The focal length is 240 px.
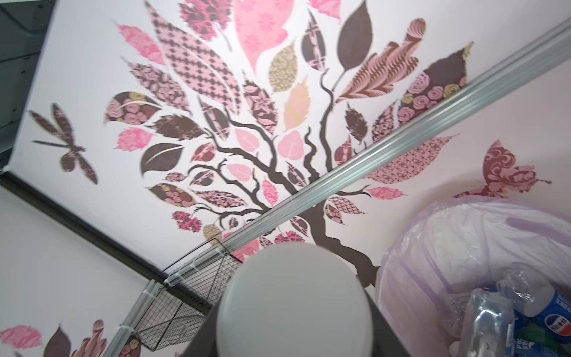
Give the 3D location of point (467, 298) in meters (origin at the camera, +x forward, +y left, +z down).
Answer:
(0.420, -0.316, 0.192)

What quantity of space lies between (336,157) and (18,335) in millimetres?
828

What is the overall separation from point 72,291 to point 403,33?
0.969 meters

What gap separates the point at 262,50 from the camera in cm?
36.5

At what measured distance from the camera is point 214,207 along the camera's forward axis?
0.624 m

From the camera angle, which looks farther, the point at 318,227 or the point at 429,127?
the point at 318,227

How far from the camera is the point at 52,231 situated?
0.711 meters

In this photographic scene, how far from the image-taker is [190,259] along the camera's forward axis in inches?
30.00

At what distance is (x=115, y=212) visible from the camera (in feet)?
2.319

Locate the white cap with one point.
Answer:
[294, 313]

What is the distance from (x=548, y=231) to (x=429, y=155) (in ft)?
0.602

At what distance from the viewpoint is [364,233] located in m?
0.595

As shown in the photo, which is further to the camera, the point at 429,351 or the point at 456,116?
the point at 429,351

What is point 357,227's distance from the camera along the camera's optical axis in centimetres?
58.8

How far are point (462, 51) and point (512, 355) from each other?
1.338ft

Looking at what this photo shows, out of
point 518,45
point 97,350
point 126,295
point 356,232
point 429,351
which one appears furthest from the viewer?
point 126,295

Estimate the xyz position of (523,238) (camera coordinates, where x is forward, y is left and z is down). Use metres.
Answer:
(0.346, -0.350, 0.080)

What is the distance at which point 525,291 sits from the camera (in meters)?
0.371
